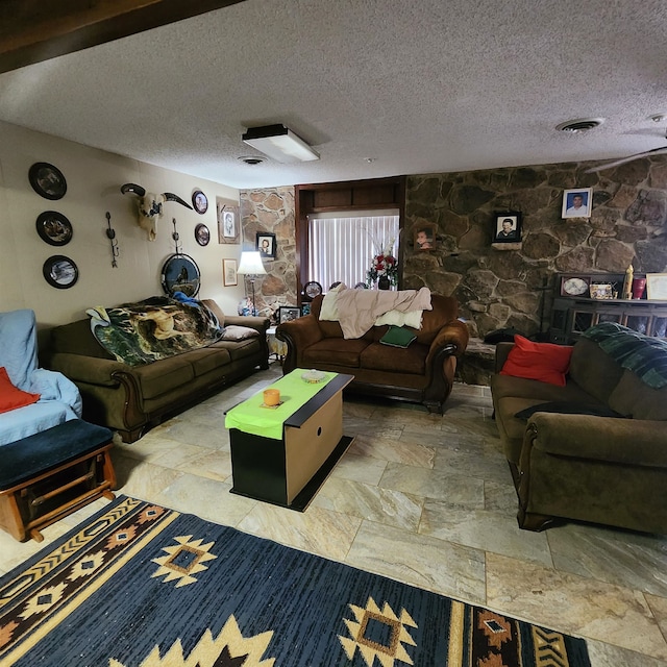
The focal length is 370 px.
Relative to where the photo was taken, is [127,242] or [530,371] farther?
[127,242]

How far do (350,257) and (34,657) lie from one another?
4795 millimetres

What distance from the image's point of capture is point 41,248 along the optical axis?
10.1ft

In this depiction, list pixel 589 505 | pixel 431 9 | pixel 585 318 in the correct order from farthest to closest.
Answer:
1. pixel 585 318
2. pixel 589 505
3. pixel 431 9

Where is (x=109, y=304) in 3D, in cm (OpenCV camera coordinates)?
(-227, -29, 370)

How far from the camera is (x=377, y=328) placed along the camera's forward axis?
13.3ft

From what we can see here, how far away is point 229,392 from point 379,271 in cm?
254

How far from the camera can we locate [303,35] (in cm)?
169

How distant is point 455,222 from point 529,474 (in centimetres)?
344

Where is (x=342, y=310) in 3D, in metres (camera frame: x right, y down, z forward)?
(0.10, -0.27, 4.19)

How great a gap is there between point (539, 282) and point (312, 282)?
2.98 m

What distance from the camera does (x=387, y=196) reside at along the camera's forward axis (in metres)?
4.94

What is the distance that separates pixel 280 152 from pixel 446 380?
253 centimetres

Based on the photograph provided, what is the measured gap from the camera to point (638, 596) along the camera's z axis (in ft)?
5.09

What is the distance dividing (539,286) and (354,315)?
7.29 feet

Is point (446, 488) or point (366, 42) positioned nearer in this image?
point (366, 42)

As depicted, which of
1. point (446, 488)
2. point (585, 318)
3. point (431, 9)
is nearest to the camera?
point (431, 9)

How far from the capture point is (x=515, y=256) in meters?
4.36

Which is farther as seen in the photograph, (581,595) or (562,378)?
(562,378)

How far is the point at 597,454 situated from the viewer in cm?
171

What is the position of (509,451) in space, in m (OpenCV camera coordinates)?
(1.01, 0.68, 2.10)

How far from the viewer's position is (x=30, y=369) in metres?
2.64

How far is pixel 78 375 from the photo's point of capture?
287 centimetres
